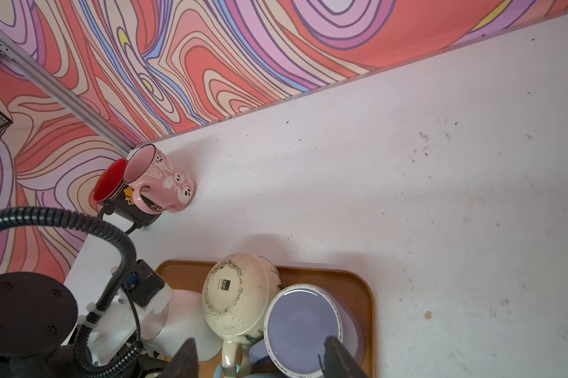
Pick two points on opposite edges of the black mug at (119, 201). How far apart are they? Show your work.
Actual size ≈ 14.2 cm
Edge pixels: (102, 174), (137, 228)
Size in pixels = √((137 − 102)² + (228 − 174)²) = 64 px
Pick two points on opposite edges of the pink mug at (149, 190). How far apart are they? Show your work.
Actual size ≈ 10.2 cm
Edge pixels: (136, 205), (174, 165)
Size in pixels = √((174 − 136)² + (205 − 165)²) = 55 px
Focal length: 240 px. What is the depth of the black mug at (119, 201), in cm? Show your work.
Distance = focal length × actual size / size in pixels = 240 × 14.2 / 64 = 53.2 cm
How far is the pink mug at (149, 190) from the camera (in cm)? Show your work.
Distance = focal length × actual size / size in pixels = 240 × 10.2 / 55 = 44.5 cm
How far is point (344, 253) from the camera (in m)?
0.319
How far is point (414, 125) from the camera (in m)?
0.355
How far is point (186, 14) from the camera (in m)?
0.466
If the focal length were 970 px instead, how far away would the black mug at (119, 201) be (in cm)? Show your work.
Distance = focal length × actual size / size in pixels = 970 × 14.2 / 64 = 215.2 cm
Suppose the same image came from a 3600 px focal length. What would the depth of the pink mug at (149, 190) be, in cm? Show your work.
Distance = focal length × actual size / size in pixels = 3600 × 10.2 / 55 = 667.6 cm
